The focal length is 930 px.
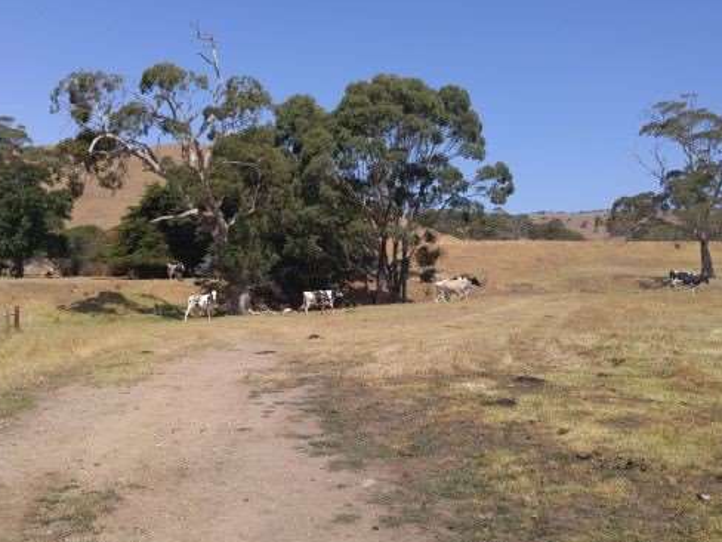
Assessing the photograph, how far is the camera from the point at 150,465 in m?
10.8

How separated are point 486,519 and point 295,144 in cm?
4362

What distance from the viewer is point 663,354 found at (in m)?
19.4

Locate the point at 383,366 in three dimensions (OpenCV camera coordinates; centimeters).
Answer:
(48, 201, 1968)

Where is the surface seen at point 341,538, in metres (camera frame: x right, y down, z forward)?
(-0.17, 2.25, 7.91)

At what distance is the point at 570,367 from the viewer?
18312mm

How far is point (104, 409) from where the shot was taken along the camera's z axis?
14.8 meters

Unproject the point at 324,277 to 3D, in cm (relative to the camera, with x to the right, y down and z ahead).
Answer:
(-200, 37, 5182)

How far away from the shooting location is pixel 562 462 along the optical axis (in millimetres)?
10327

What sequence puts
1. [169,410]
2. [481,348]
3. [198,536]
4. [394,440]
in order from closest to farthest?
[198,536], [394,440], [169,410], [481,348]

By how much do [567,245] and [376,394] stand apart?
60.1m

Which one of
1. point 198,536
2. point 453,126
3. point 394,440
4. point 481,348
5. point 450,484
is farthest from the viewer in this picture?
point 453,126

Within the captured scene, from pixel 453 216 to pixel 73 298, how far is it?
788 inches

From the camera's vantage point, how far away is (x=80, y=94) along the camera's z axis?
1548 inches

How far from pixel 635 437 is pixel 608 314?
17.2m

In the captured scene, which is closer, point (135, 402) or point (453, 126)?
point (135, 402)

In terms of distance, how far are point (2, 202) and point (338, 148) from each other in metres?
24.6

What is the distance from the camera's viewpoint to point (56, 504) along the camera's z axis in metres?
9.00

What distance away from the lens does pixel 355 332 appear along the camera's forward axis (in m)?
28.4

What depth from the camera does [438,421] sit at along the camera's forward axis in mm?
13205

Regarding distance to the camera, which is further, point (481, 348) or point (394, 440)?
point (481, 348)

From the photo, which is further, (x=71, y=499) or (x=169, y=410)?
(x=169, y=410)

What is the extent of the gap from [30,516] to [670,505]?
5.83 m
